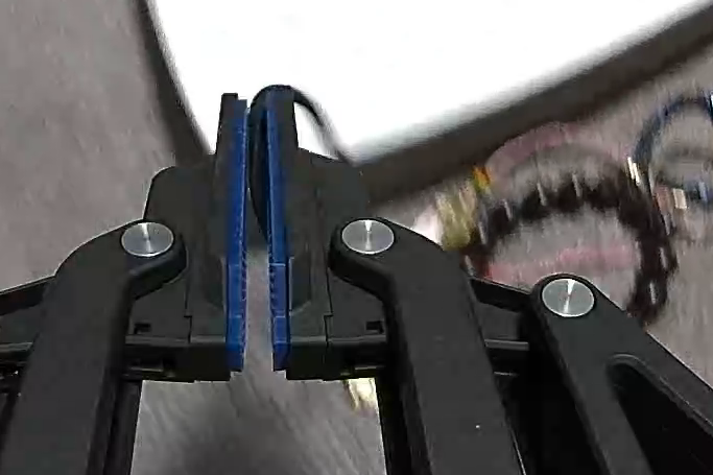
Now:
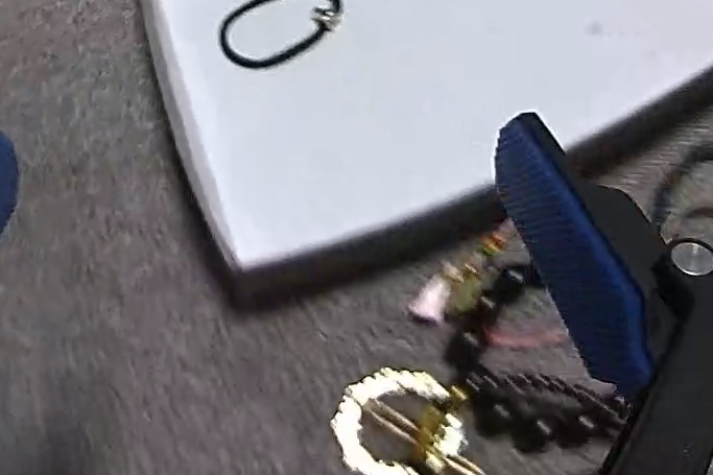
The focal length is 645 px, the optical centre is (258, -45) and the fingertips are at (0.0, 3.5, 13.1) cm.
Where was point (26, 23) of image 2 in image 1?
out of view
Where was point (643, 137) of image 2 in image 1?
[618, 86]
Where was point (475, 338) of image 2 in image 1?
[473, 269]
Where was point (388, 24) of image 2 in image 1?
out of view
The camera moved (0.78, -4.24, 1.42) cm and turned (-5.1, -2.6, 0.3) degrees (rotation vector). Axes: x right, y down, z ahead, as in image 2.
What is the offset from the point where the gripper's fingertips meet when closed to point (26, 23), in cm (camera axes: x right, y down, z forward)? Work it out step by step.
Match in image 1: out of view, so can't triangulate
Depth by eye ≈ 31.3 cm
Right of the camera ≈ -11.8 cm
Down from the camera ≈ 3.5 cm
Offset = (right, down, depth) - fingertips = (-11.8, 3.5, 31.3) - (0.0, 3.5, 13.1) = (-11.8, 0.0, 18.2) cm
Between the fingers? no
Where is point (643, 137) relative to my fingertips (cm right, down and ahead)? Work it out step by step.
Match in image 1: (618, 86)
Lens distortion: too large to triangulate
Depth by eye ≈ 22.3 cm
Right of the camera ≈ 15.8 cm
Down from the camera ≈ 7.5 cm
Offset = (right, down, depth) - fingertips = (15.8, 7.5, 22.3) - (0.0, 3.5, 13.1) = (15.8, 4.0, 9.2) cm
Between the fingers? no
